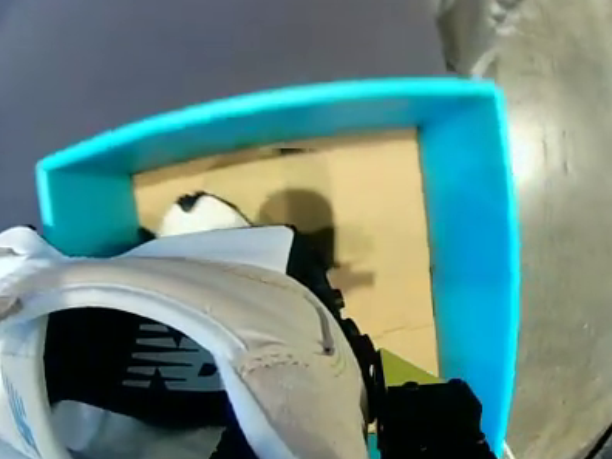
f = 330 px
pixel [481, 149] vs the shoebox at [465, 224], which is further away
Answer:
the shoebox at [465, 224]
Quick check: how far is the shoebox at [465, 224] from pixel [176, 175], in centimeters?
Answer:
26.1 centimeters
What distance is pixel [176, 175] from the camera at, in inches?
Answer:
11.5 inches
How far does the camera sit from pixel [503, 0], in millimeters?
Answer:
519 millimeters
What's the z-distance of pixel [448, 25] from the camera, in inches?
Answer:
33.5 inches
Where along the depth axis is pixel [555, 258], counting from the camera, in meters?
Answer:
1.216 meters
